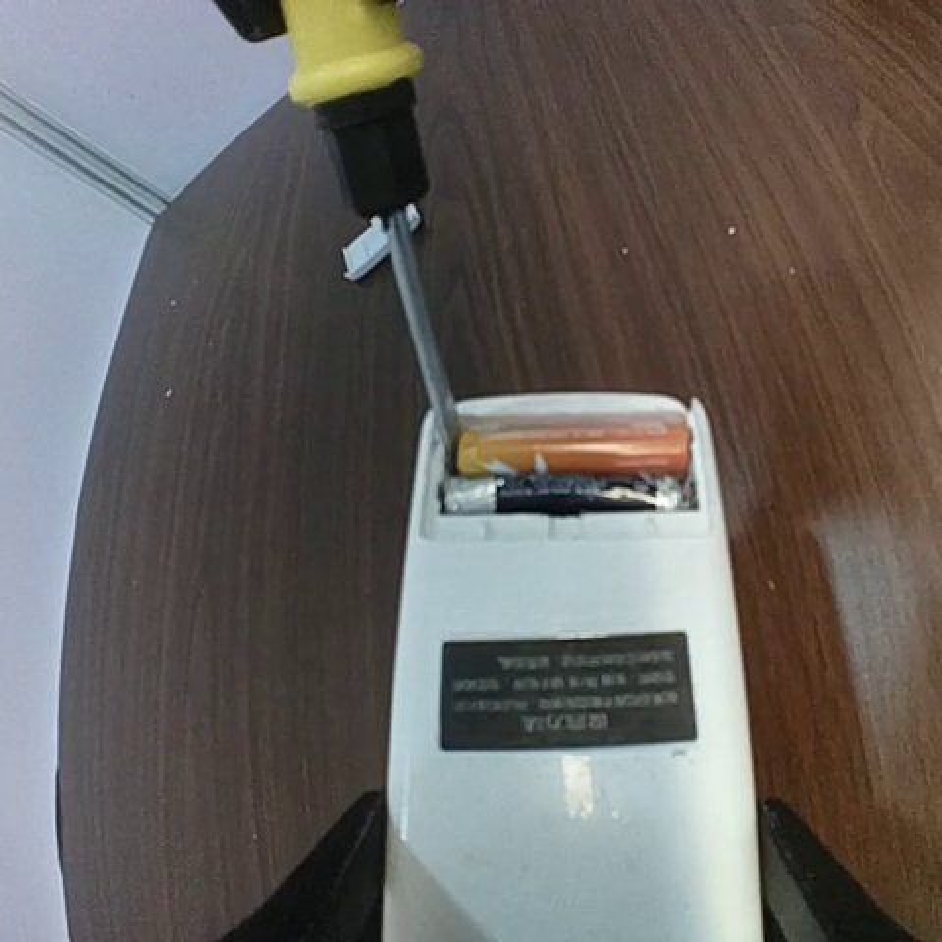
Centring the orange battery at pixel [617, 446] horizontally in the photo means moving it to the left.
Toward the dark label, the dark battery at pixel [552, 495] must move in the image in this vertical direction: down.
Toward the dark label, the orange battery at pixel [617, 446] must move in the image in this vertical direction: down.
